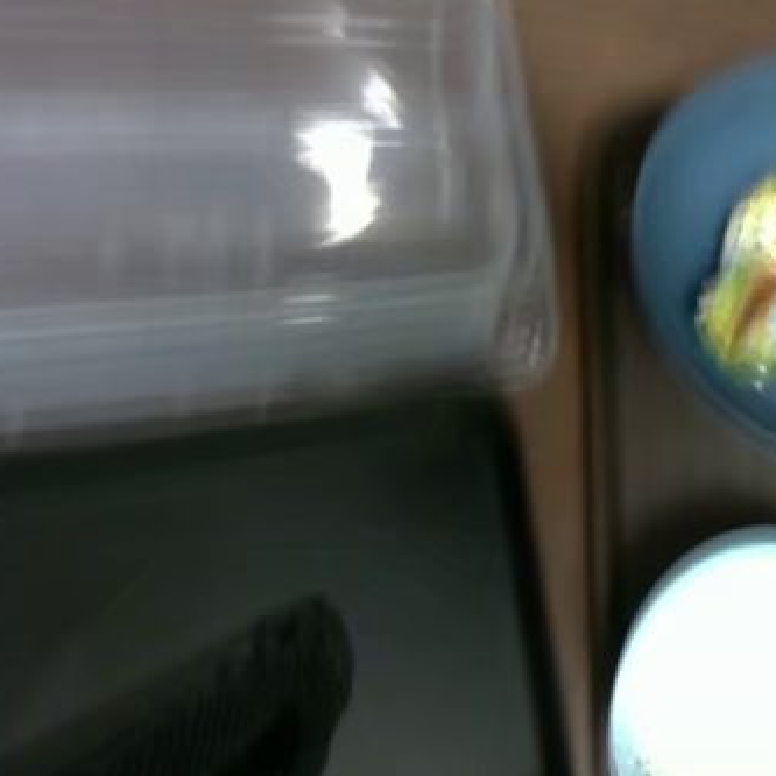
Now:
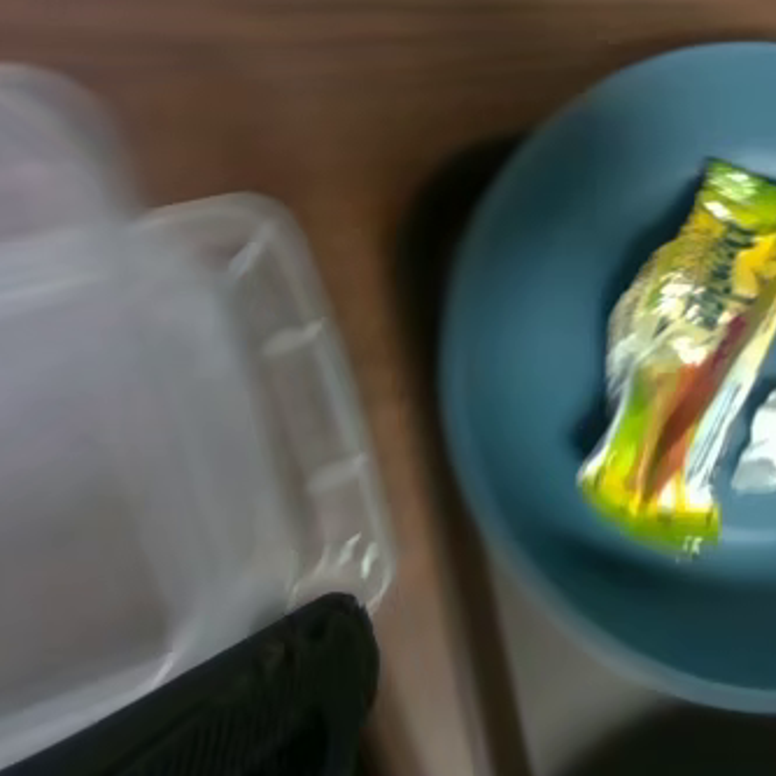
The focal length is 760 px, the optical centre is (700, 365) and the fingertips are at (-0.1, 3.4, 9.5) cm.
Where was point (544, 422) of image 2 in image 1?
[677, 277]
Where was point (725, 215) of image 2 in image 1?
out of view
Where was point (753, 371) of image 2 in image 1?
out of view
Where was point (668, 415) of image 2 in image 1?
[760, 287]
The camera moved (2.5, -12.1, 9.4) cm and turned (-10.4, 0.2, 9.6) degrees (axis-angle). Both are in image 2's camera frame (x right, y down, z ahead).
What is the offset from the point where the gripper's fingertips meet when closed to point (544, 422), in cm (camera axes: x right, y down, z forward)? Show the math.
Same point in image 1: (677, 277)
Lens distortion: small
With the camera's turn undone = (677, 277) rotated by (10.4, -0.2, -9.6) degrees = (647, 139)
Disparity in y = 139 - 422 = -283 px
Pixels from centre = 139 - 365 = -226 px
Depth = (focal length · move down - pixels from centre · move ahead) / disparity = (760 · (-12.1) - (-226) · 9.4) / (-283) = (-9196 - (-2124.4)) / (-283) = -7071.6 / (-283) = 25.0 cm
Right of the camera = (x - centre x) · depth / focal length = (544 - 700) · 25.0 / 760 = -5.1 cm
Down from the camera = (y - centre y) · depth / focal length = (422 - 365) · 25.0 / 760 = 1.9 cm
Offset = (right, down, depth) - fingertips = (-5.1, 1.9, 25.0) - (-0.1, 3.4, 9.5) = (-5.0, -1.5, 15.5) cm
Between the fingers? no
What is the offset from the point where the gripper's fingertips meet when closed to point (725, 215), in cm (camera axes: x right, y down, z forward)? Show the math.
Same point in image 1: out of view, so can't triangulate
Depth ≈ 26.5 cm
Right of the camera = (x - centre x) · depth / focal length = (725 - 700) · 26.5 / 760 = 0.9 cm
Down from the camera = (y - centre y) · depth / focal length = (215 - 365) · 26.5 / 760 = -5.2 cm
Offset = (right, down, depth) - fingertips = (0.9, -5.2, 26.5) - (-0.1, 3.4, 9.5) = (1.0, -8.6, 17.0) cm
Between the fingers? no
